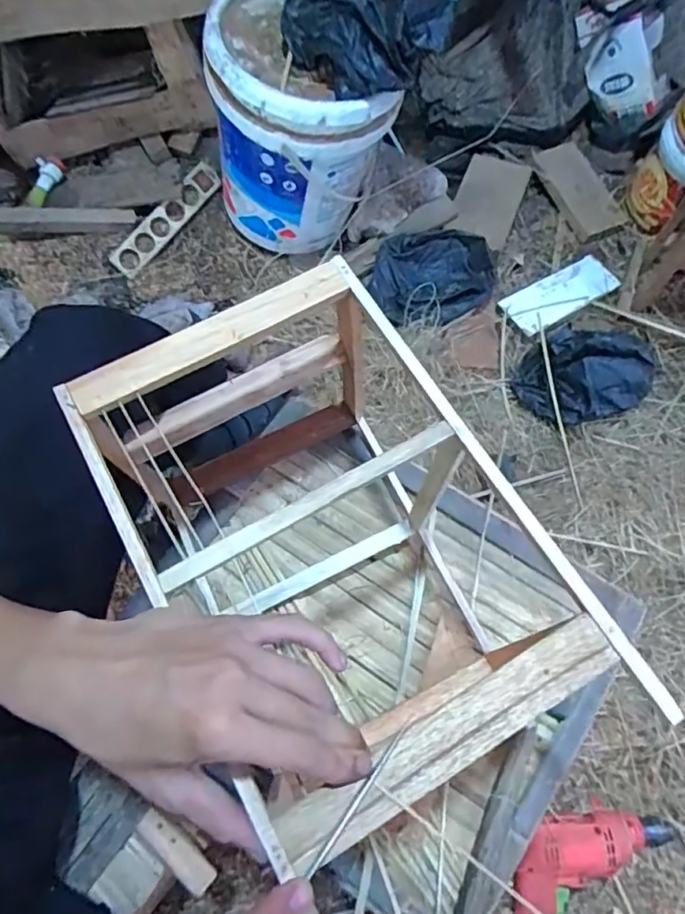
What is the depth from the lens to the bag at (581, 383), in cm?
101.6
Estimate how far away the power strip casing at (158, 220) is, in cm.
113.9
